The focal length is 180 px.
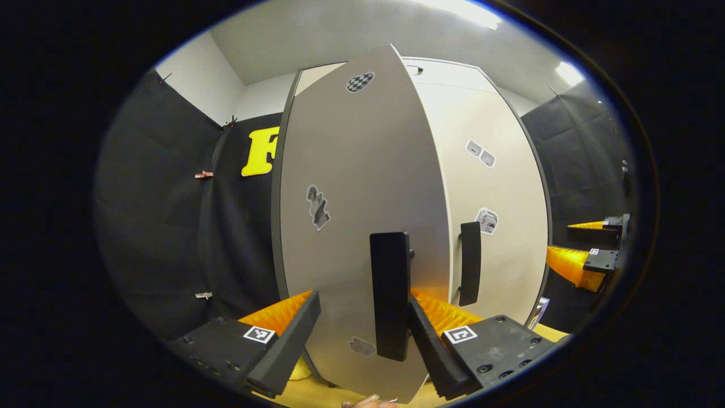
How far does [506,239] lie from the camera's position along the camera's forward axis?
21.4 cm

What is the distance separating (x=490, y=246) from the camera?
0.22 metres

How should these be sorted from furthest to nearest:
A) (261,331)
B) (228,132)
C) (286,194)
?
(228,132)
(286,194)
(261,331)

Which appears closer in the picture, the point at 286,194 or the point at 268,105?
the point at 286,194

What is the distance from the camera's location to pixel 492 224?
22.0cm

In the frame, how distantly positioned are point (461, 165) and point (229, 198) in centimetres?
97.2

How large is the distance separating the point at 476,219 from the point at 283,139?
36.4cm

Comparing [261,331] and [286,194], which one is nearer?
[261,331]

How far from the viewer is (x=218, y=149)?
77.8cm

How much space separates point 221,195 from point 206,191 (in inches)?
4.55

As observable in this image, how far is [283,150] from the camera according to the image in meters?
0.30

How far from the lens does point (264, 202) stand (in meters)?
0.76

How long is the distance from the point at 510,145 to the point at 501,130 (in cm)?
3.8

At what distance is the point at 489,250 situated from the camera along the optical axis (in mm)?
215

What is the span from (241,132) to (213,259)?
0.83m

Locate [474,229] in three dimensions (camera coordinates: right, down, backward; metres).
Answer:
(0.140, 0.032, -0.192)

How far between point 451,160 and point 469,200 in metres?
0.07

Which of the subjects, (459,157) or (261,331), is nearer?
(261,331)

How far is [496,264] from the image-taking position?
21.0cm

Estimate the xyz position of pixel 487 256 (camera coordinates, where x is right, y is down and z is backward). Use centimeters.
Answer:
(18.9, 8.5, -21.4)

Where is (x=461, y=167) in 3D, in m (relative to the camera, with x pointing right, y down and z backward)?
(0.151, -0.068, -0.238)

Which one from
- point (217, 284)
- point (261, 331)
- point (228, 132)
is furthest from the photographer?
point (228, 132)

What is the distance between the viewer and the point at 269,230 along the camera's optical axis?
745 mm
